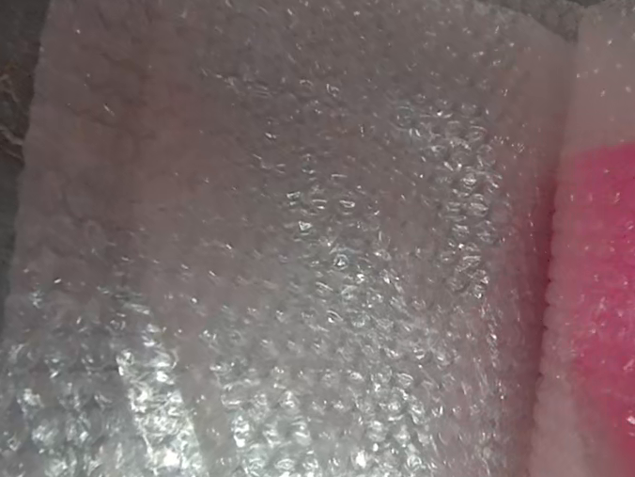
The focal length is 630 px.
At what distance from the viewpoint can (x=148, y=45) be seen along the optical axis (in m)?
0.215

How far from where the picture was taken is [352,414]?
0.238 m

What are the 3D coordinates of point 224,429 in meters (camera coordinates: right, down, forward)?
(-0.030, 0.061, 0.222)

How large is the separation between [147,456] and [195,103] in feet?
0.360

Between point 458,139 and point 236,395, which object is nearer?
point 236,395

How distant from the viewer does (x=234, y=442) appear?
0.223m

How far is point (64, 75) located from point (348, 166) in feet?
0.324

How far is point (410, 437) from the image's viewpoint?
0.805 feet

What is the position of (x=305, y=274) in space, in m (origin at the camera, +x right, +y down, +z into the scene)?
(-0.003, 0.012, 0.234)

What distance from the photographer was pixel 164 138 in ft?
0.711

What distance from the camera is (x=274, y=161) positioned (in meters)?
0.231

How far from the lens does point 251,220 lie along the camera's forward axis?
0.228m

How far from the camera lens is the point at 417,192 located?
25.0 centimetres

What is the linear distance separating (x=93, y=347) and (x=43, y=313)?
0.057 feet

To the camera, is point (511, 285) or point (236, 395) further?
point (511, 285)

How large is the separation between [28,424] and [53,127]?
85 millimetres

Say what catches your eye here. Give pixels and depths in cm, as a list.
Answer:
- flat bubble wrap (275, 265): 23.0 cm
